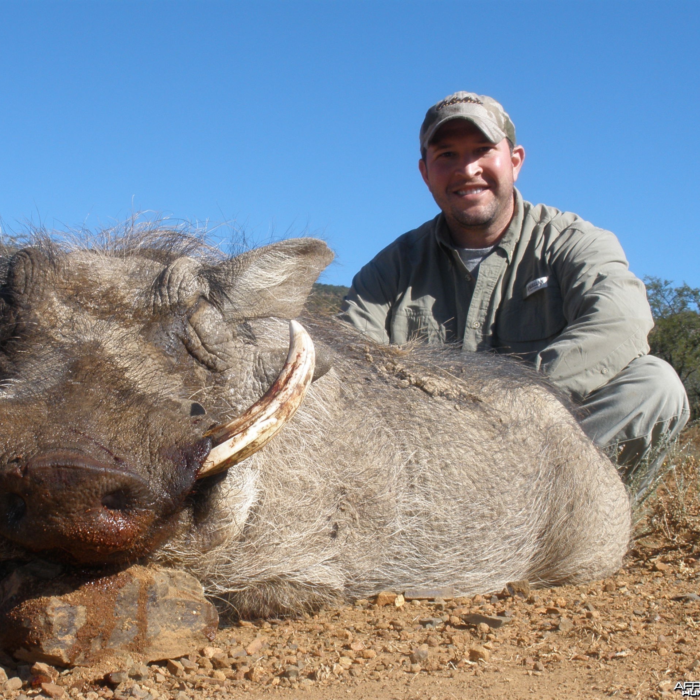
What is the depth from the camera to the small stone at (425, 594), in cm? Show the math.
Edges: (404, 595), (454, 592)
Physical size across the line of sight ≈ 17.9 cm
Size in the image = √((454 − 404)² + (595 − 592)²) = 50 px
Focal length ≈ 810 px
Distance from the camera = focal length × physical size / size in the image = 810 × 17.9 / 50 = 290.0 cm
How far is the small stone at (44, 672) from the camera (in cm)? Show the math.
Edges: (30, 673), (58, 673)
Physical size across the line of sight ≈ 6.7 cm
Size in the image = 58 − 30 = 28 px
Distance from the camera = focal length × physical size / size in the image = 810 × 6.7 / 28 = 193.8 cm
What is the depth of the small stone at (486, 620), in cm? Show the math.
Edges: (461, 616), (510, 621)
Physical size across the line of sight ≈ 14.8 cm
Size in the image = √((510 − 461)² + (621 − 616)²) = 49 px
Distance from the camera = focal length × physical size / size in the image = 810 × 14.8 / 49 = 244.7 cm
